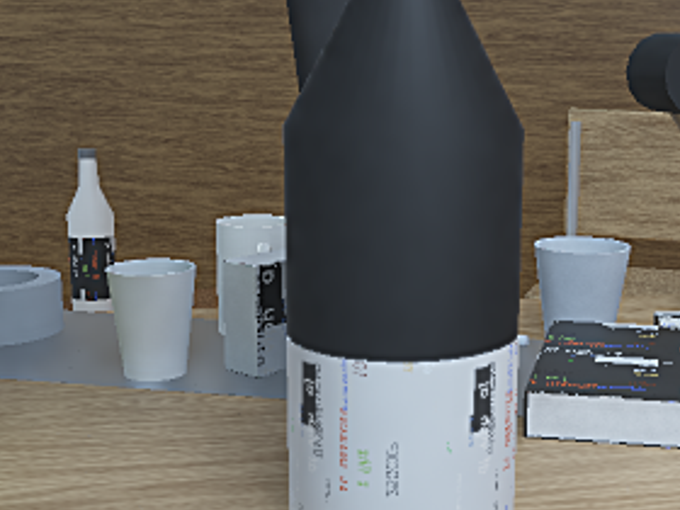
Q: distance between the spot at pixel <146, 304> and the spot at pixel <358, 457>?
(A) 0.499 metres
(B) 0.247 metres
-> (A)
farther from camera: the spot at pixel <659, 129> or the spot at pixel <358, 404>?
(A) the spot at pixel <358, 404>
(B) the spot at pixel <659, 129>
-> (B)
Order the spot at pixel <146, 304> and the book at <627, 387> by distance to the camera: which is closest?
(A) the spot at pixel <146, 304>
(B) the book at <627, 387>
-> (B)
